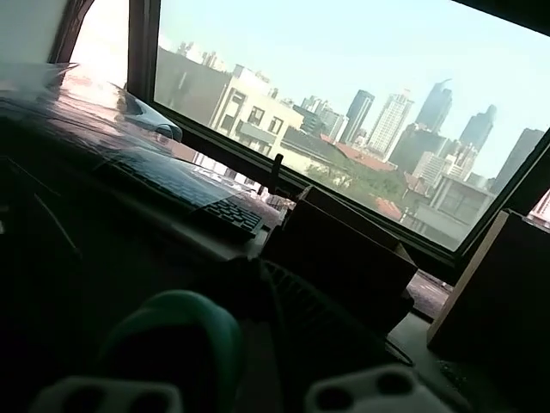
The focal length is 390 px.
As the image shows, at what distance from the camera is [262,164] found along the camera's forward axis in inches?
37.97

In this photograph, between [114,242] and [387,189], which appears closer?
[114,242]

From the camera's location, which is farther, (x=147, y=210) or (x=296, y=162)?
(x=296, y=162)

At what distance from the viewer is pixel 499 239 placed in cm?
51.9

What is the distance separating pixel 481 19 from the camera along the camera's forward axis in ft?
2.387

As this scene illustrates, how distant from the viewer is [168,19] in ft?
2.987

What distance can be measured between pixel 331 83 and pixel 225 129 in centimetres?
28.8

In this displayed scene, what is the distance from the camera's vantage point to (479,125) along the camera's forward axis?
0.820m

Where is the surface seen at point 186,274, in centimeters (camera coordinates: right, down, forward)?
(-11.7, 8.0, 45.6)

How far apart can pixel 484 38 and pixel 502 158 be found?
0.255 m

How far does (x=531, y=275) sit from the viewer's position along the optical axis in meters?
0.505

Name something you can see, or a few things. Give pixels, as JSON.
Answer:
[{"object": "teal pouch", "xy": [171, 335]}]

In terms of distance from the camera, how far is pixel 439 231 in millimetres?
942

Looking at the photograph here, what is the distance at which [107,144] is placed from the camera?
1.837ft

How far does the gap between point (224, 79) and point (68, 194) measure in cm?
55.4

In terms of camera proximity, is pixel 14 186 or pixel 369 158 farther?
pixel 369 158

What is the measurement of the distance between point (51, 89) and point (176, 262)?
41.2 centimetres

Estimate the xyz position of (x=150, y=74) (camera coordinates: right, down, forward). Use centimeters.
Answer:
(-33.3, -32.6, 96.1)
